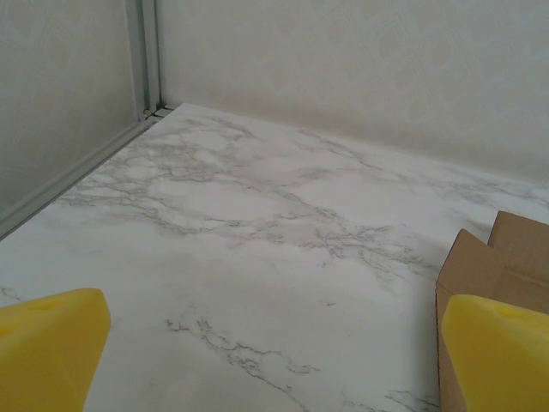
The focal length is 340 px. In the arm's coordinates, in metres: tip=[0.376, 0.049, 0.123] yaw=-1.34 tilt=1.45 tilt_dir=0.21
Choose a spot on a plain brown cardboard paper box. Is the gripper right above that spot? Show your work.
Plain brown cardboard paper box: at (494, 278)
Spot straight below the gripper: below the picture
Offset right in the picture ≈ 0.180 m
Offset up in the picture ≈ 0.114 m
Picture right, in the arm's axes = (cos(yaw), sin(yaw)) = (cos(-1.34), sin(-1.34)) = (0.229, -0.973)
Picture up, in the arm's axes = (-sin(yaw), cos(yaw)) = (0.973, 0.229)
Move = offset right · picture right + offset up · picture up = 0.180 · (0.229, -0.973) + 0.114 · (0.973, 0.229) = (0.152, -0.149) m
Target = tip + move = (0.376, 0.049) + (0.152, -0.149) = (0.528, -0.100) m
Distance to move = √(0.152² + (-0.149)²) = 0.213 m
Lined up (within 0.02 m)? 0.213 ≥ 0.02, so no
